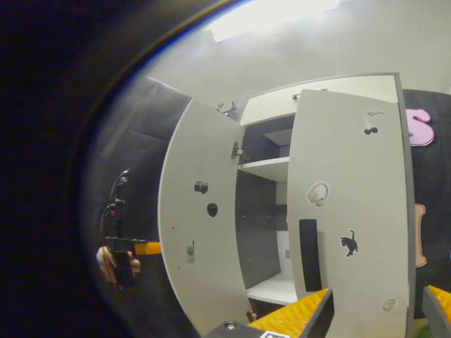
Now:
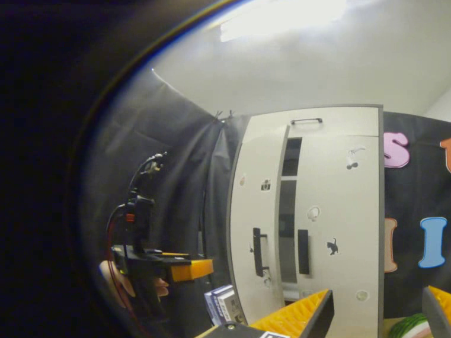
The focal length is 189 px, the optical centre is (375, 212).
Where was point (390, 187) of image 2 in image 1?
[417, 168]
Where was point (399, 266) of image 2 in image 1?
[429, 260]
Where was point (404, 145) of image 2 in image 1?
[427, 121]
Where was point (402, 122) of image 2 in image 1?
[421, 99]
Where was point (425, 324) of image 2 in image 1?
out of view
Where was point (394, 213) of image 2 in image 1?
[422, 198]
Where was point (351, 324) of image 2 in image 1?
[374, 334]
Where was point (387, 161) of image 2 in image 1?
[410, 139]
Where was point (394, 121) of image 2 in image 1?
[413, 98]
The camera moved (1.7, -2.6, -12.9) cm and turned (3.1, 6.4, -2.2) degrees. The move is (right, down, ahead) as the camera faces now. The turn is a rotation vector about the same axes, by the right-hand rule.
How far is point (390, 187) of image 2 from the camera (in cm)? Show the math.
Same point in image 1: (417, 168)
Lens distortion: too large to triangulate
Depth by eye ≈ 95.1 cm
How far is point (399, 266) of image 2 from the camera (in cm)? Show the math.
Same point in image 1: (429, 260)
Lens distortion: too large to triangulate
Depth by eye ≈ 94.7 cm
